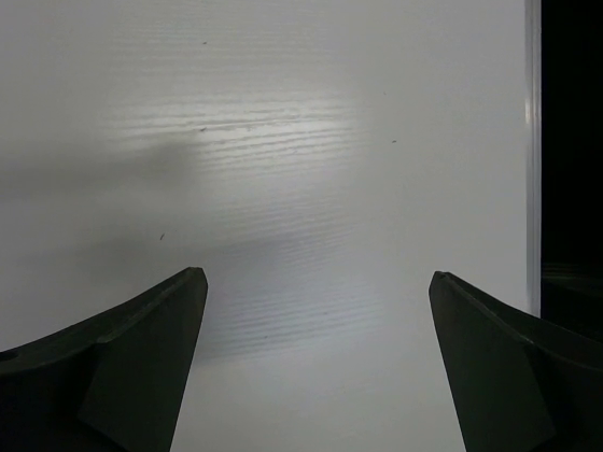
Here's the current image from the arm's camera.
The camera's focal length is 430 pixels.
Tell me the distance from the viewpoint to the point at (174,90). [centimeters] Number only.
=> 24.1
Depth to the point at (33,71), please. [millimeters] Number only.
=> 221
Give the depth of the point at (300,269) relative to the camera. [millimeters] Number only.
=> 278
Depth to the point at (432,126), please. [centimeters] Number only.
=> 29.0
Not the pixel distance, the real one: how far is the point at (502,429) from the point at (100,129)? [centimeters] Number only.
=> 23.1
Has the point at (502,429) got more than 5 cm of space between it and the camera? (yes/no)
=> yes
